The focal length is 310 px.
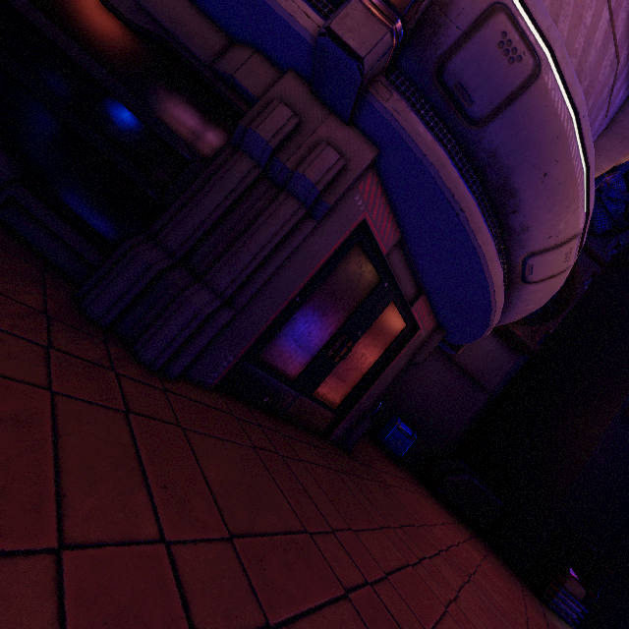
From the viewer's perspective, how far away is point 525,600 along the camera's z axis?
652 centimetres

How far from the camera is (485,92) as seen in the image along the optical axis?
8.60 feet

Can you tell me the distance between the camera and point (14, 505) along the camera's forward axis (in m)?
1.09

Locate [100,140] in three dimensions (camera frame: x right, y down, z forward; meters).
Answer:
(-2.21, -1.81, 3.26)

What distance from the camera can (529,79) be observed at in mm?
2553

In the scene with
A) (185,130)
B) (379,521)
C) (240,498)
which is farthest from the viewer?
(379,521)

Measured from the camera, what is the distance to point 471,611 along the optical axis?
358cm

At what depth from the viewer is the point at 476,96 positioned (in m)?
2.65

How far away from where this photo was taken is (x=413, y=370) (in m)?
11.6

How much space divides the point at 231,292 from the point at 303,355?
1.61 metres

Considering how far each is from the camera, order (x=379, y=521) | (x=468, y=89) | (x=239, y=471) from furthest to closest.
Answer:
(x=379, y=521)
(x=468, y=89)
(x=239, y=471)

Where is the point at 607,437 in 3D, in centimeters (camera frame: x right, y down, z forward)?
(903, 380, 968)

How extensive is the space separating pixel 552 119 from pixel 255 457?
3.93 m

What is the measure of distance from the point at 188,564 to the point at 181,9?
15.6 ft

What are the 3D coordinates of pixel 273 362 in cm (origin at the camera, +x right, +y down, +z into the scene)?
(-51, 60, 397)

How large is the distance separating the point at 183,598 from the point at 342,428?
4570 millimetres

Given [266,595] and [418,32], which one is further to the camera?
[418,32]

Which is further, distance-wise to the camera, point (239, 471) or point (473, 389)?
point (473, 389)

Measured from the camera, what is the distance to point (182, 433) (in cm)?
226

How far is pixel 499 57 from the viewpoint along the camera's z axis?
2.50m

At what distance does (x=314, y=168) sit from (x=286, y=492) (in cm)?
288

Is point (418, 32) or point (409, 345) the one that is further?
point (409, 345)

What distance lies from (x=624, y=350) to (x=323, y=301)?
13.0 m
